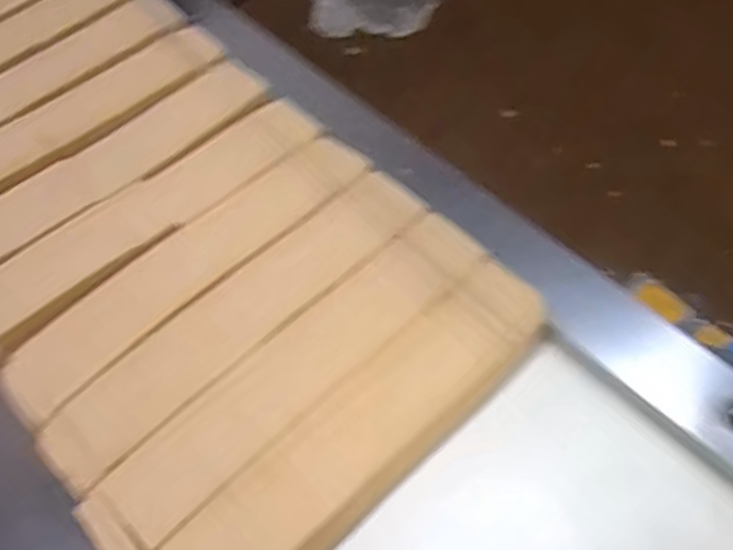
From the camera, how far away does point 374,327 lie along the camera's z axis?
63.9cm

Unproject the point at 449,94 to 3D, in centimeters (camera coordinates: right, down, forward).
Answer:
(22.8, -49.6, 204.0)

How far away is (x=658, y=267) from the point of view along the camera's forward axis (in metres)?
2.012

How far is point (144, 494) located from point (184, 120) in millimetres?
409

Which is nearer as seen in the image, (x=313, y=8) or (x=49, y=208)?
(x=49, y=208)

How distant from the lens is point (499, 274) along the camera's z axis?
658 millimetres

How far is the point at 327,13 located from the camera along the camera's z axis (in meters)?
2.185

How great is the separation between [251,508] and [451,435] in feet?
0.598

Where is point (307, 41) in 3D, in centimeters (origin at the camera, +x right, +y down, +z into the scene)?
(-18.2, -71.7, 226.3)

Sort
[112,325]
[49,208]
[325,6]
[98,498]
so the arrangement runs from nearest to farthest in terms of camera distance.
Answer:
1. [98,498]
2. [112,325]
3. [49,208]
4. [325,6]

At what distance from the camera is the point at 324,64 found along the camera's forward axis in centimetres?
221.6

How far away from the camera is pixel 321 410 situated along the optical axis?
0.601m

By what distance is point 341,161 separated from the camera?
0.749 m

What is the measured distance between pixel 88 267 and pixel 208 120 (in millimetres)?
209

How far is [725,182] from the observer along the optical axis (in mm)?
1944

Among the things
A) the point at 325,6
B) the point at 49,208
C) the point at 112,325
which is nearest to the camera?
the point at 112,325

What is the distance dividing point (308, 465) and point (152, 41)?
22.59 inches

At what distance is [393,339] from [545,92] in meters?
1.510

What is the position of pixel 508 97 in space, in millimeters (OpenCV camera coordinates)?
(383, -478, 1995)

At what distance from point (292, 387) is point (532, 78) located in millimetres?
1573

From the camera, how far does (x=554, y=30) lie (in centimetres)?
191.9

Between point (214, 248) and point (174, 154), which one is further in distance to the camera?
point (174, 154)

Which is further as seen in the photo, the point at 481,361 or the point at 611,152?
the point at 611,152
